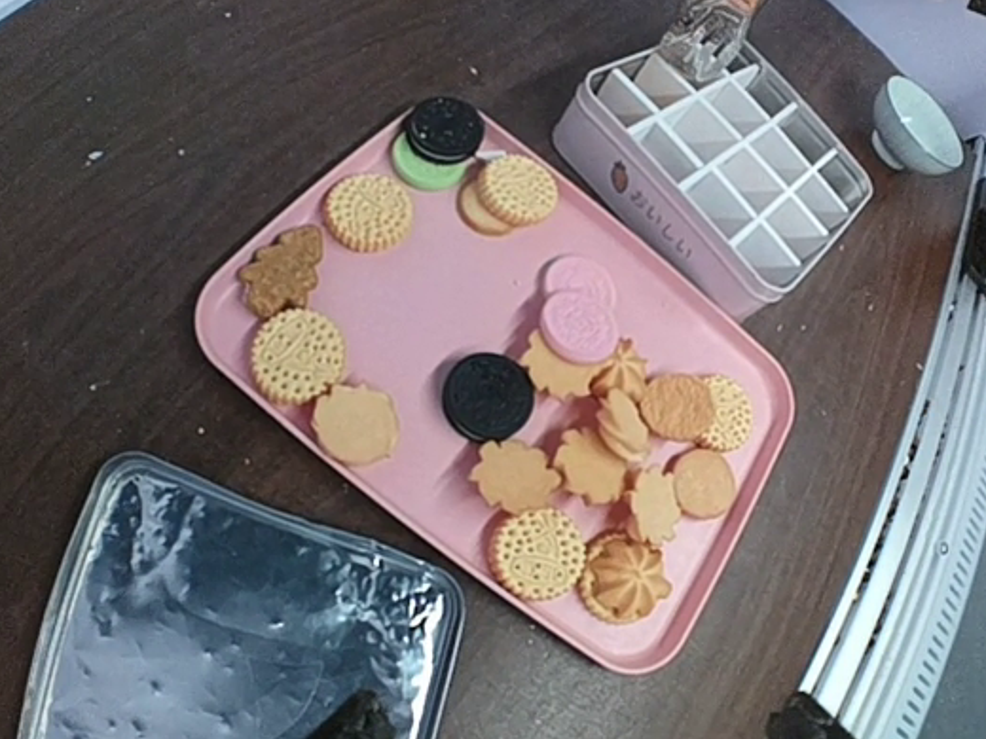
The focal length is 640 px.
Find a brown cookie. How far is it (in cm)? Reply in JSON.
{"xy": [514, 482], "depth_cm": 30.4}
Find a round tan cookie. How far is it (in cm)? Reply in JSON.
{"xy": [300, 342], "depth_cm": 28.7}
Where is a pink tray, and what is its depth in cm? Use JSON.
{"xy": [452, 294], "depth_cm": 33.7}
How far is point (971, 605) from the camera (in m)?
0.431
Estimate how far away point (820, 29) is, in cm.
60.6
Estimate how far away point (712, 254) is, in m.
0.368
